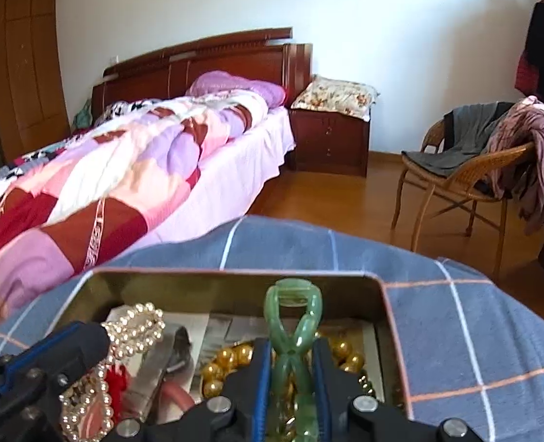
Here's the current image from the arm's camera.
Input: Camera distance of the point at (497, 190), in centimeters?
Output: About 80.8 cm.
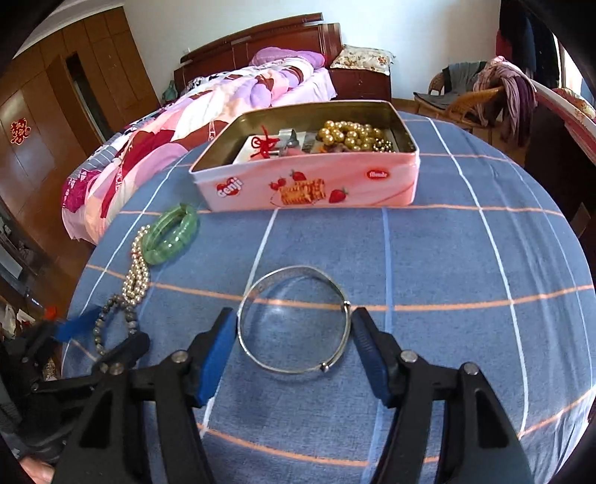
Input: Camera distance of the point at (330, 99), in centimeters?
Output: About 169.6 cm.
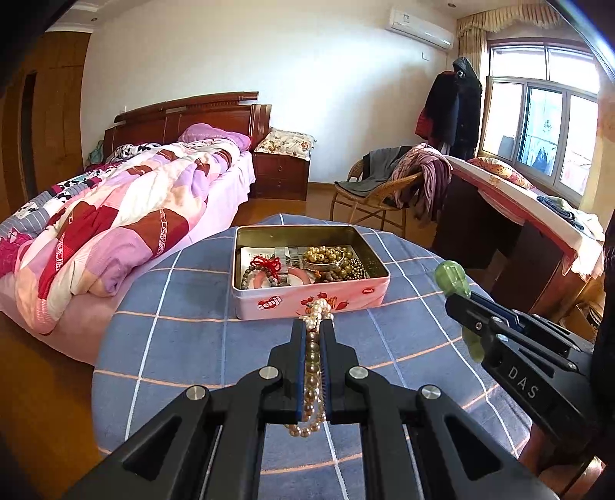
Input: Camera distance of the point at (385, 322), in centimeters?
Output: About 28.5 cm.
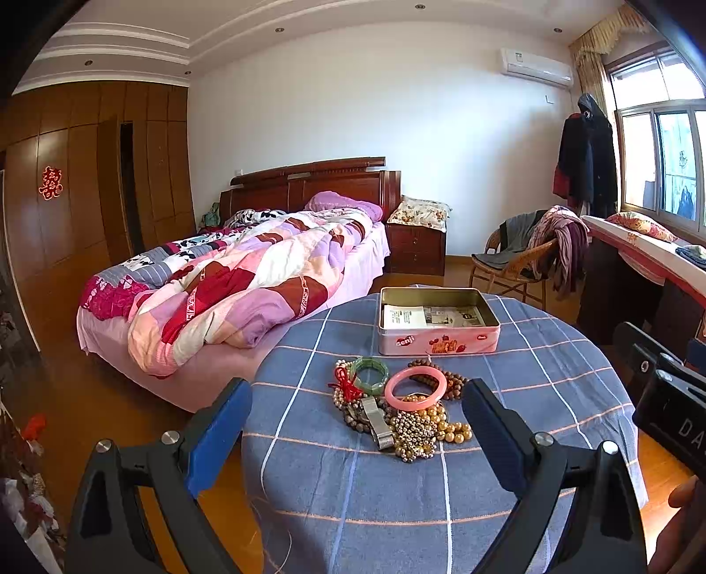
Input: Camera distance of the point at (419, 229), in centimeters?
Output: About 221.5 cm.
